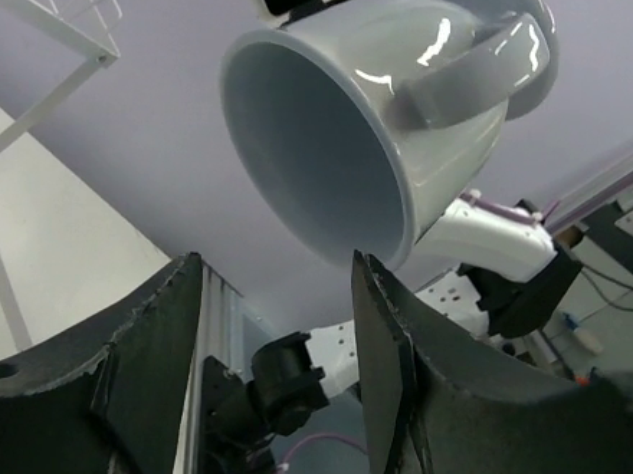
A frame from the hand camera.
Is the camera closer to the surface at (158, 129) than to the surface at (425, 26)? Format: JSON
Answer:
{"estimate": false}
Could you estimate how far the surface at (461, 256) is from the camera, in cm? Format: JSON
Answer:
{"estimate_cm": 51.6}
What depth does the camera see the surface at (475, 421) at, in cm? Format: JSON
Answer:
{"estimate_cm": 6.3}
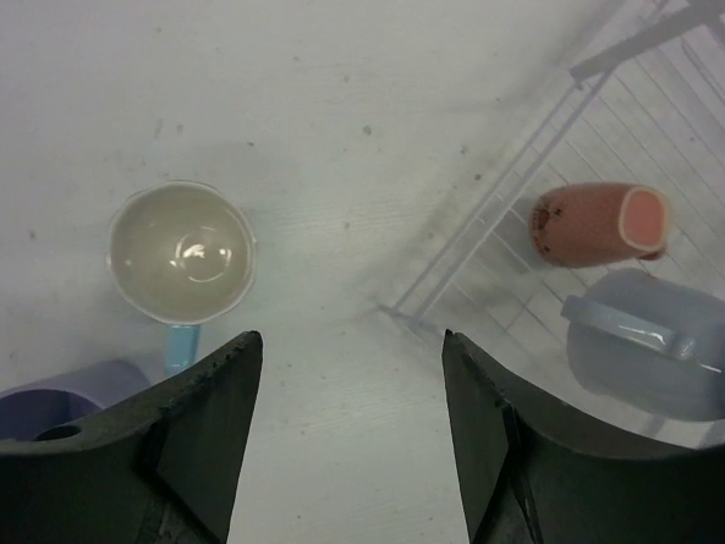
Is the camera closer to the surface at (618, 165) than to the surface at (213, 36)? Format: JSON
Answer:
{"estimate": false}
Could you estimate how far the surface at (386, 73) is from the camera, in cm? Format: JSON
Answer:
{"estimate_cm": 41.0}
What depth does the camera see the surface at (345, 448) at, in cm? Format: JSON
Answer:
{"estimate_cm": 40.7}
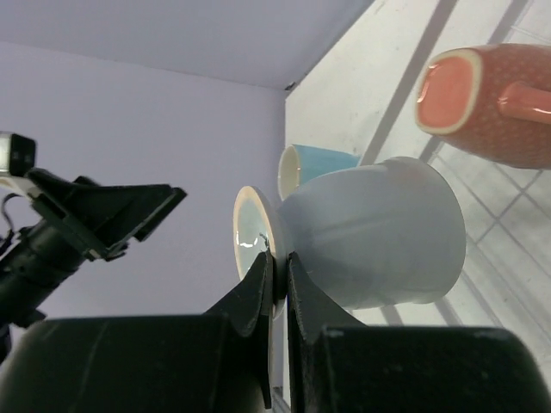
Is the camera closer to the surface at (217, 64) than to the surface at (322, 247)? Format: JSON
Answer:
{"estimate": false}
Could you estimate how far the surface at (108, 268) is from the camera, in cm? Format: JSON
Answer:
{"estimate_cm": 70.1}
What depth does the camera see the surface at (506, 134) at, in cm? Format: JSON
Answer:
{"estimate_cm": 16.6}
